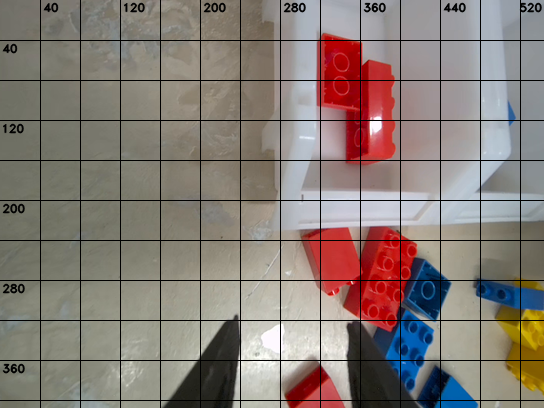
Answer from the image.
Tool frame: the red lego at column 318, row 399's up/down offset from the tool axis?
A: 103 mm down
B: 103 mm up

A: 103 mm down

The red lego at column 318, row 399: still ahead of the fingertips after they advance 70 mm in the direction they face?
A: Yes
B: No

B: No

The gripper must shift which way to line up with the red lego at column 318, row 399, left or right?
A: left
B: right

B: right

